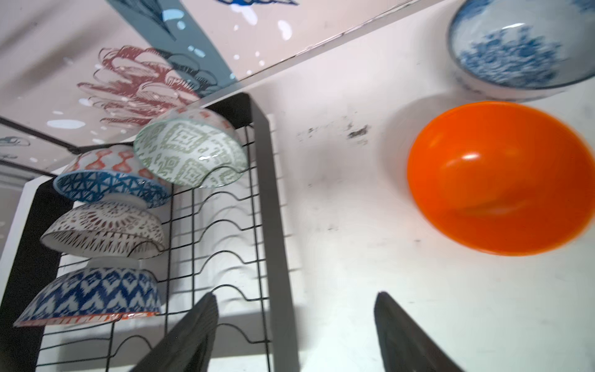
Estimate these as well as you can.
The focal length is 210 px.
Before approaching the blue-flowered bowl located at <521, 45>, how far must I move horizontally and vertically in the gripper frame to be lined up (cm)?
Go 22.9 centimetres right and 11.1 centimetres up.
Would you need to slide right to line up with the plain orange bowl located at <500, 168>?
yes
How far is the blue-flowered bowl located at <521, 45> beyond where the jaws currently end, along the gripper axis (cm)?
The blue-flowered bowl located at <521, 45>: 18.9 centimetres.
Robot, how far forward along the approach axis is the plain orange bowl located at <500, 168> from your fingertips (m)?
0.110 metres in the pointing direction.
